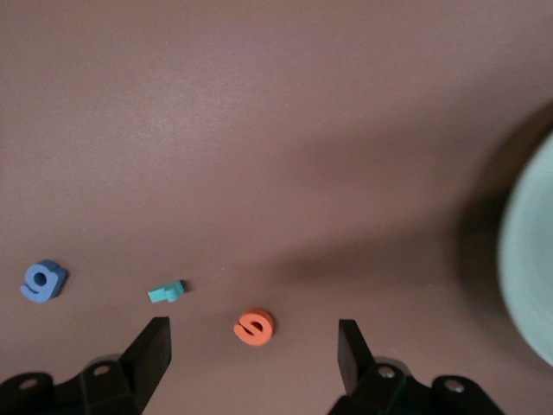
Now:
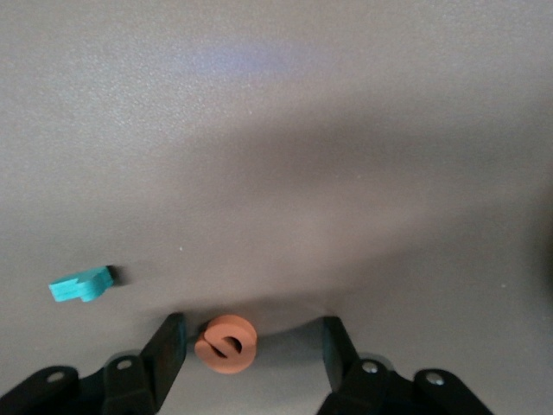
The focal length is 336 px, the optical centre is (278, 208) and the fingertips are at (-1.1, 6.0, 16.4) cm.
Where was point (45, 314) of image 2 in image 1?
[146, 310]
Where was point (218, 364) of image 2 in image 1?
[248, 339]
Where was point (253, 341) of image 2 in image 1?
[270, 324]
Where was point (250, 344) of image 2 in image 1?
[268, 326]
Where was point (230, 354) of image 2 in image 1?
[255, 332]
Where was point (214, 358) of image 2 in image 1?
[246, 335]
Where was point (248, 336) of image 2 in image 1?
[266, 321]
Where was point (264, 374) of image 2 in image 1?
[280, 346]
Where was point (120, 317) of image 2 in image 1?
[189, 311]
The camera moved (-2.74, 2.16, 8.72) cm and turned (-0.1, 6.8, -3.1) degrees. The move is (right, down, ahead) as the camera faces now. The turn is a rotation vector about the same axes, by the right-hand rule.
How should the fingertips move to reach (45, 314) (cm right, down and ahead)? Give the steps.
Match in image 1: (146, 310)
Lens distortion: small
Without the rotation = (146, 310) rotated by (0.1, -6.8, 3.1) degrees = (92, 306)
Parallax in x = 92 - 45 = 47 px
Pixels from centre = 92 - 278 = -186 px
Depth = (focal length * move right - pixels from centre * move ahead) / parallax = (336 * (-2.74) - (-186) * 8.72) / 47 = (-920.64 - (-1621.92)) / 47 = 701.28 / 47 = 14.9 cm
Right of the camera ≈ -10.5 cm
Down from the camera ≈ 4.7 cm
From the fingertips = (right, down, depth) - fingertips = (-10.5, 4.7, 14.9) - (-1.1, 6.0, 16.4) = (-9.4, -1.3, -1.5) cm
Between the fingers? no
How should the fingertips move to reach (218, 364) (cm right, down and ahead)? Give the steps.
Match in image 1: (248, 339)
Lens distortion: small
Without the rotation = (248, 339) rotated by (0.1, -6.8, 3.1) degrees = (200, 338)
Parallax in y = 338 - 364 = -26 px
Pixels from centre = 338 - 208 = 130 px
Depth = (focal length * move down - pixels from centre * move ahead) / parallax = (336 * 2.16 - 130 * 8.72) / (-26) = (725.76 - 1133.6) / (-26) = -407.84 / (-26) = 15.7 cm
Right of the camera = (x - centre x) * depth / focal length = (218 - 278) * 15.7 / 336 = -2.8 cm
Down from the camera = (y - centre y) * depth / focal length = (364 - 208) * 15.7 / 336 = 7.3 cm
From the fingertips = (right, down, depth) - fingertips = (-2.8, 7.3, 15.7) - (-1.1, 6.0, 16.4) = (-1.7, 1.3, -0.7) cm
Between the fingers? maybe
